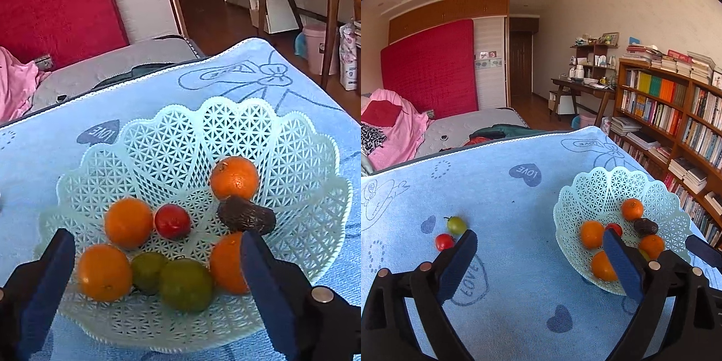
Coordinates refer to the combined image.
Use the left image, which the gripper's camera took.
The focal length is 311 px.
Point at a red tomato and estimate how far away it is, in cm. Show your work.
Pixel: (172, 221)
Edge pixels: (153, 222), (191, 222)
Apparent size = 191 - 153 = 38 px
Actual size ≈ 2.8 cm
Distance from the camera = focal length · actual size / apparent size = 311 · 2.8 / 38 = 22.9 cm
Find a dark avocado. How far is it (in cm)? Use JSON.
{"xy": [246, 216], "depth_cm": 18.6}
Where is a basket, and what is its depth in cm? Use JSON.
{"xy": [259, 128], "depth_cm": 24.6}
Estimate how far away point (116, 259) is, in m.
0.177
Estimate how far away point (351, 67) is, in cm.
150.1
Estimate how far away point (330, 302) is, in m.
0.069
